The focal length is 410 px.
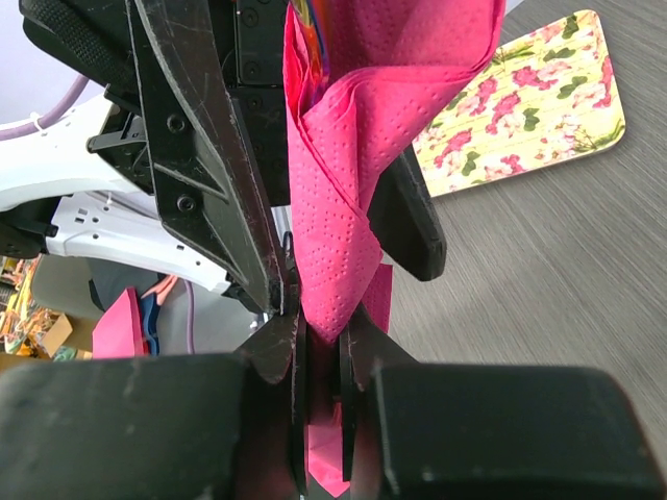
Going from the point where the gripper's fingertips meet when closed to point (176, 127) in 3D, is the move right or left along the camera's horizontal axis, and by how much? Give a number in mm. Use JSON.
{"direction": "left", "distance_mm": 54}

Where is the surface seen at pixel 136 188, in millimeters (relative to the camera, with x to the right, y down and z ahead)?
(-148, -46, 302)

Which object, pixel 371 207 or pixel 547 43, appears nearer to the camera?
pixel 371 207

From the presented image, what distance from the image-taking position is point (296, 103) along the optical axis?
0.269 ft

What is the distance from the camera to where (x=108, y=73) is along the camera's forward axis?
0.204 meters

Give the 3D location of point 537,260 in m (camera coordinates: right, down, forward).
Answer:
(0.212, 0.012, 0.426)

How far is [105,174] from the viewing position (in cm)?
29.6

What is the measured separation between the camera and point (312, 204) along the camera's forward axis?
0.088 meters

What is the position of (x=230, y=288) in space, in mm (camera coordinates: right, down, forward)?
(-127, 47, 497)

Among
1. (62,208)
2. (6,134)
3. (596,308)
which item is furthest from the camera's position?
(62,208)

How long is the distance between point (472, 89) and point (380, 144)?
0.559 metres

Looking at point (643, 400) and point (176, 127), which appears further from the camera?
point (643, 400)

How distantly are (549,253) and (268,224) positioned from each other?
39.1 cm

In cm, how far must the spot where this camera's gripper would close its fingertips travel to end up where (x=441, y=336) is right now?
34.2

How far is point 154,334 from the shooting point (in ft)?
2.661

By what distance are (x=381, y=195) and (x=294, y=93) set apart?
6.4cm

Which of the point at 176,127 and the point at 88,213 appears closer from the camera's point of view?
the point at 176,127

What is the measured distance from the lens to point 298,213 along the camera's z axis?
0.091 meters

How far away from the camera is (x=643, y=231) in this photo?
1.233ft

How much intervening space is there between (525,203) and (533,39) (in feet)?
0.793

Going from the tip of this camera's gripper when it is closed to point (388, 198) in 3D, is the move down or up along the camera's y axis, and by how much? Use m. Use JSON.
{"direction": "up", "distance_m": 0.035}

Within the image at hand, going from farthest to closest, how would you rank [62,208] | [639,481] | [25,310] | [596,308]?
[25,310] > [62,208] > [596,308] > [639,481]

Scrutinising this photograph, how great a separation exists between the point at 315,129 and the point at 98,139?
0.839ft

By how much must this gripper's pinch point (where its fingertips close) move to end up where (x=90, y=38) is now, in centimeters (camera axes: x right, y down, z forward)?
(-11.1, -11.6, 3.8)

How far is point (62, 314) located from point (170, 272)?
230.5cm

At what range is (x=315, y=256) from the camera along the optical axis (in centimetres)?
9.4

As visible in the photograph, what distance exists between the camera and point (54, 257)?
5.012ft
